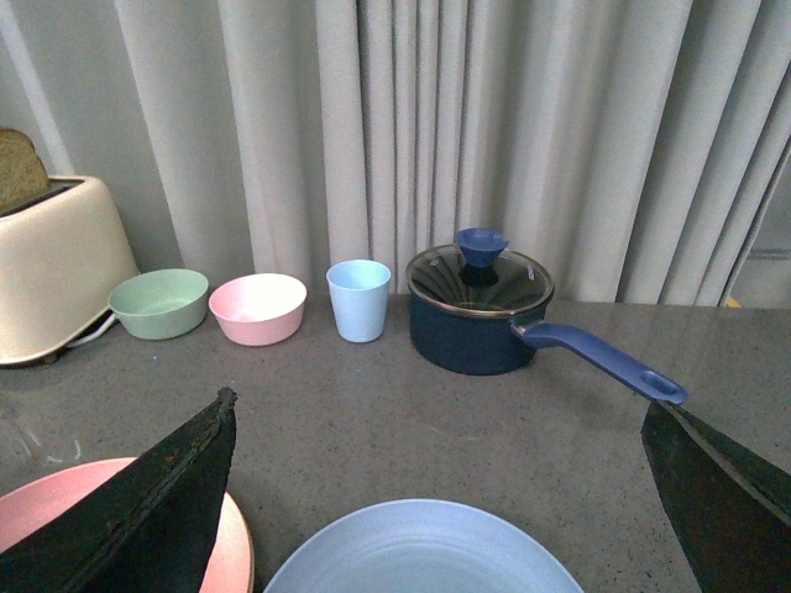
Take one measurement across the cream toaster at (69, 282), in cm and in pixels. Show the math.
True size ~ 21.0 cm
Edges: (69, 177), (69, 341)
Apparent size = 341 - 177 = 164 px
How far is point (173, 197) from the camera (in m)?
0.643
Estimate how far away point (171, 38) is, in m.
0.556
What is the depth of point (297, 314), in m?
0.607
